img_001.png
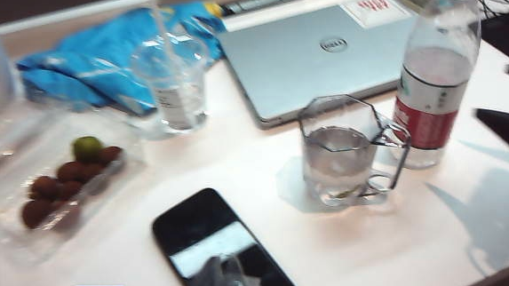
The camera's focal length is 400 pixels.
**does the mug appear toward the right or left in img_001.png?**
right

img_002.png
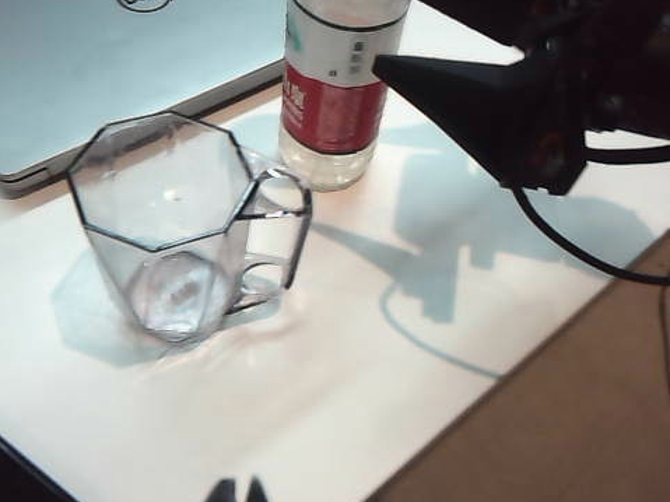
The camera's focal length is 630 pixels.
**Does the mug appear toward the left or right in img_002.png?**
left

